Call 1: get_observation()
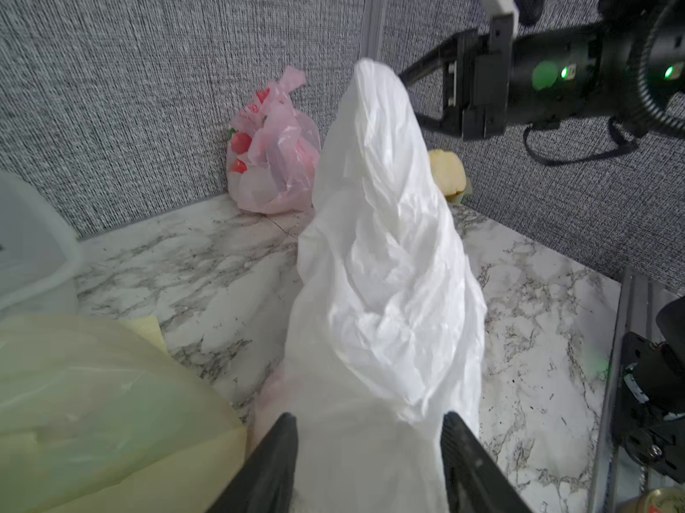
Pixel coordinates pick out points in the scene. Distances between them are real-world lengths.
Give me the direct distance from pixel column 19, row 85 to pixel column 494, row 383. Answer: 70.5 cm
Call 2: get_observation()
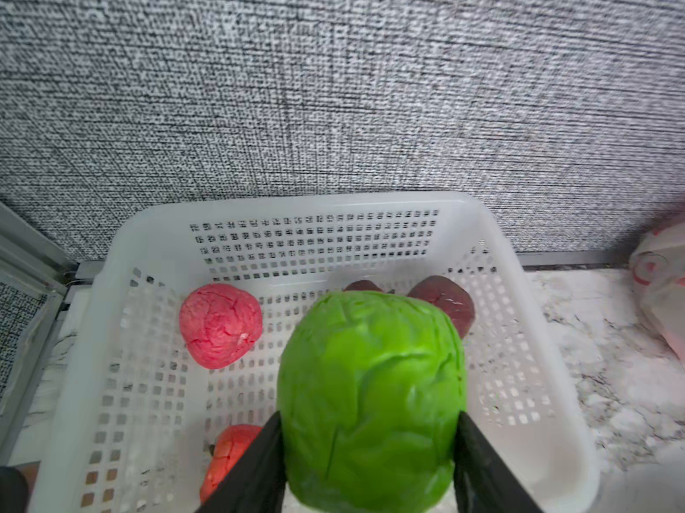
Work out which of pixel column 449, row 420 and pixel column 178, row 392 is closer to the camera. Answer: Pixel column 449, row 420
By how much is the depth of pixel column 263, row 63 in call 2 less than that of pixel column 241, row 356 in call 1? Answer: 14.3 cm
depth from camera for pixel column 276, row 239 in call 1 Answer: 51.3 cm
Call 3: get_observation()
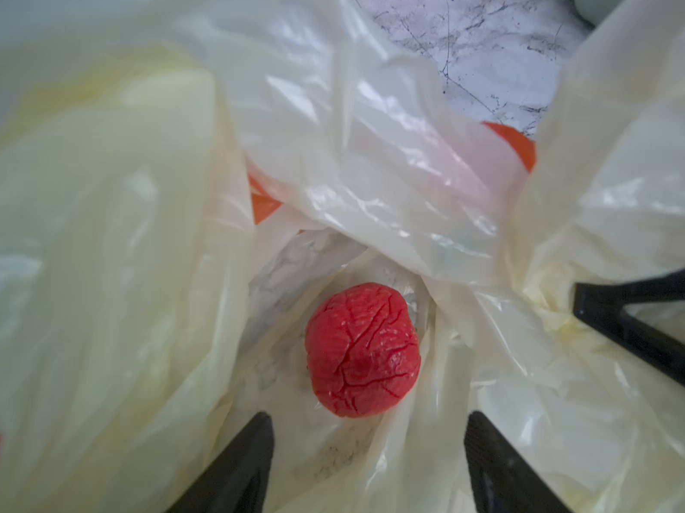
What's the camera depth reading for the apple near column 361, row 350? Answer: 13.9 cm
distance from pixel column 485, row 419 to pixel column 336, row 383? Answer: 7.3 cm
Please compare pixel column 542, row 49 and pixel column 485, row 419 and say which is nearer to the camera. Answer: Pixel column 485, row 419
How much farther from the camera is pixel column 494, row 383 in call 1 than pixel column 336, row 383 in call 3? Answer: 21.4 cm
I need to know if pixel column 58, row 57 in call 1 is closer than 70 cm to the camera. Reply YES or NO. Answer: YES
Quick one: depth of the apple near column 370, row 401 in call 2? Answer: 7.4 cm
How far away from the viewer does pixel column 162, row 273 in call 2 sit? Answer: 27.3 cm
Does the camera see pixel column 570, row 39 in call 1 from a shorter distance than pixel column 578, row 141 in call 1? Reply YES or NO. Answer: YES
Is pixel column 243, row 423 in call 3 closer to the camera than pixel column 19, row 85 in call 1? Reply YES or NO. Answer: YES
